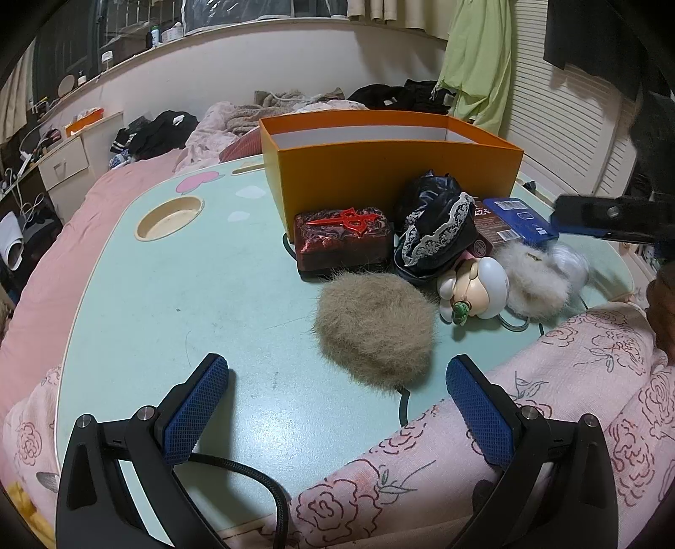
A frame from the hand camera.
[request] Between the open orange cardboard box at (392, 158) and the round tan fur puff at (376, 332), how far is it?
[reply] About 128 millimetres.
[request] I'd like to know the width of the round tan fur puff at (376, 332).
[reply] About 61 millimetres.
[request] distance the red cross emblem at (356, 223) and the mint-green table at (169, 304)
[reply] About 141 millimetres.
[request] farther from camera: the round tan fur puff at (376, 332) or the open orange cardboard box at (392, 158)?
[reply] The open orange cardboard box.
